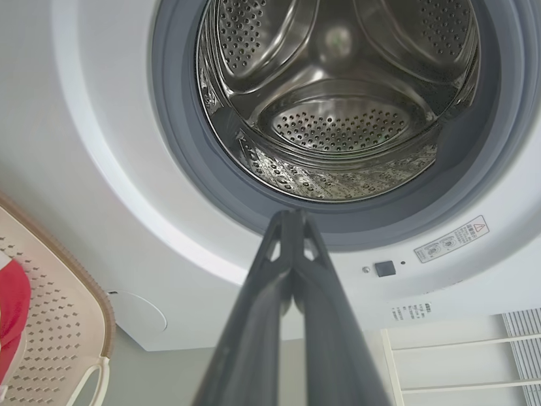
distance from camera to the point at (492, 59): 24.9 cm
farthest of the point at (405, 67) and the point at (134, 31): The point at (405, 67)
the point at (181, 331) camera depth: 53.7 cm
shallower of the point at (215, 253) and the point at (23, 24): The point at (23, 24)
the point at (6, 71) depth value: 32.4 cm
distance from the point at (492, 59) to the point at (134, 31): 31.1 cm
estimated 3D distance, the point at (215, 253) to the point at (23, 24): 30.5 cm
